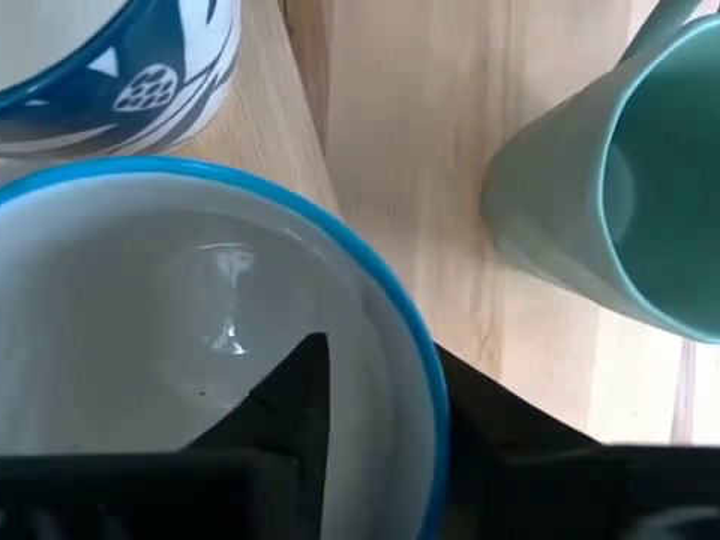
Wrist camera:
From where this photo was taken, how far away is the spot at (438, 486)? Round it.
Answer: 3 inches
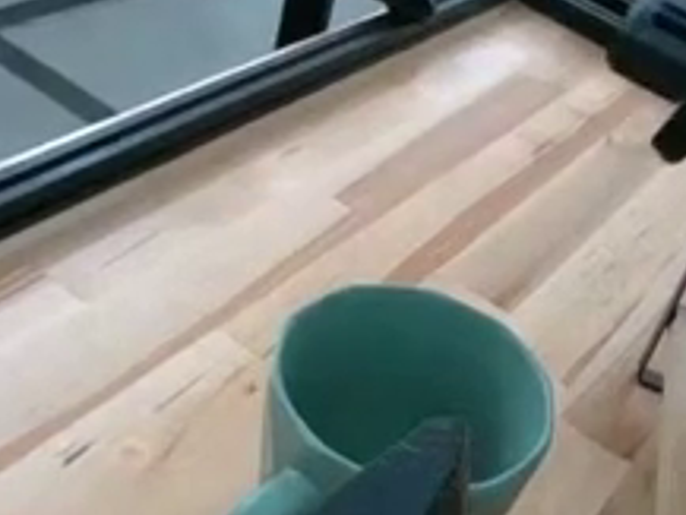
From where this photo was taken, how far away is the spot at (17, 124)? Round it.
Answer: 81 inches
